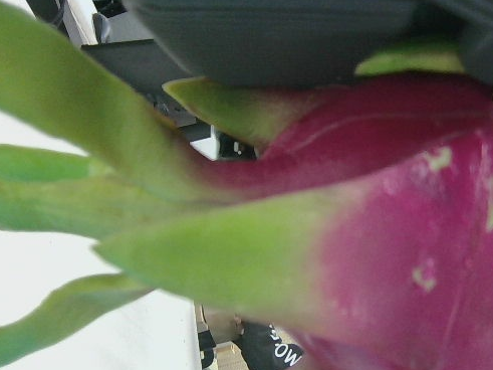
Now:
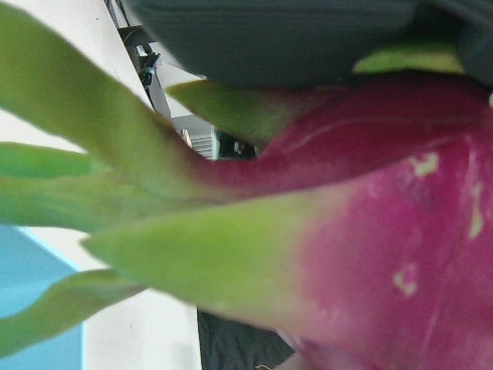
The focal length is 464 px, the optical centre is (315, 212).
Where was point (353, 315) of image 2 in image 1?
moved
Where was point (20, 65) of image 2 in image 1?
moved
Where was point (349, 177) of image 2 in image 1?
moved
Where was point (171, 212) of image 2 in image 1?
moved
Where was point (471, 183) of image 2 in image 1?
moved
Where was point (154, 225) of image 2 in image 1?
moved
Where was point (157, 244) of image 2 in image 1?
moved
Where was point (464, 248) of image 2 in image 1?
moved
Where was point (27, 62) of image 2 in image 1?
moved
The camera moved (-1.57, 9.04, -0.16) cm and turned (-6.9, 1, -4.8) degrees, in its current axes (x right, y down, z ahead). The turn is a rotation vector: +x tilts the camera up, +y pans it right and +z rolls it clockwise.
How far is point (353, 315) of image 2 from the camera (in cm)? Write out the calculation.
In image 1: it moved, so can't triangulate
Depth: about 8.4 cm
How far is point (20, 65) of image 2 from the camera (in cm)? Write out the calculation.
In image 1: it moved, so can't triangulate
Depth: about 8.7 cm
